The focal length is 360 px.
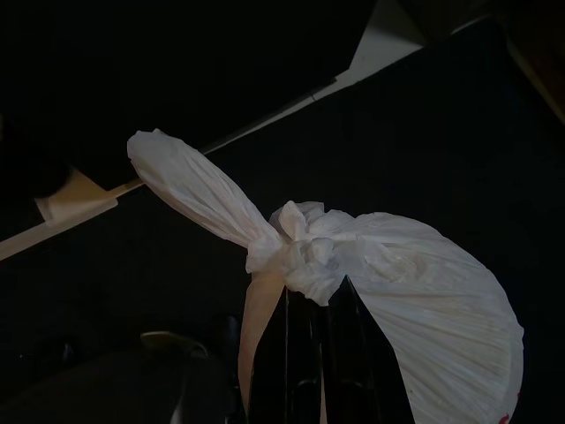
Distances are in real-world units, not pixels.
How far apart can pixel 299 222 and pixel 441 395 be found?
0.259 feet

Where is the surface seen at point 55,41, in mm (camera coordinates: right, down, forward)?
(-185, -137, 289)

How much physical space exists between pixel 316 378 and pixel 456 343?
79mm

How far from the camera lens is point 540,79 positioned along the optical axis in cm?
71.5

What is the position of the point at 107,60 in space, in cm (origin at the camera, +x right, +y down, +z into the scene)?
(-16.5, -14.0, 33.3)

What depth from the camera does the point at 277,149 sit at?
657 mm

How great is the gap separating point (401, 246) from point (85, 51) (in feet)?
1.052

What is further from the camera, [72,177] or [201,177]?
[72,177]

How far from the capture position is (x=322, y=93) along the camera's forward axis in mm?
688

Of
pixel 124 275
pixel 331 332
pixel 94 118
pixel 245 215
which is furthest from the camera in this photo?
pixel 124 275

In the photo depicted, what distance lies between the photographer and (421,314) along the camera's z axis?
0.129 metres

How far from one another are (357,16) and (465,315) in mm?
474

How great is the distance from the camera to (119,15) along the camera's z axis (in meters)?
0.298

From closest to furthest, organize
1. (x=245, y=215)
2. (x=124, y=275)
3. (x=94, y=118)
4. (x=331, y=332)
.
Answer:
1. (x=331, y=332)
2. (x=245, y=215)
3. (x=94, y=118)
4. (x=124, y=275)

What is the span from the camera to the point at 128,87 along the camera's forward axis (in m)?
0.379

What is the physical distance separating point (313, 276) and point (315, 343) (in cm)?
1.6

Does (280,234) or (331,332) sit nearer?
(331,332)

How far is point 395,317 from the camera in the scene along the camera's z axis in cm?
12.6

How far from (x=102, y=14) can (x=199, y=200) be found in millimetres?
267

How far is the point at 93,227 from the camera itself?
0.615 m

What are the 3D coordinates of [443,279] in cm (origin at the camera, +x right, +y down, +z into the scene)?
(6.1, 2.7, 13.4)

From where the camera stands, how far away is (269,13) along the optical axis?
1.294ft

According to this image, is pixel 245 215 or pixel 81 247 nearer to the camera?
pixel 245 215
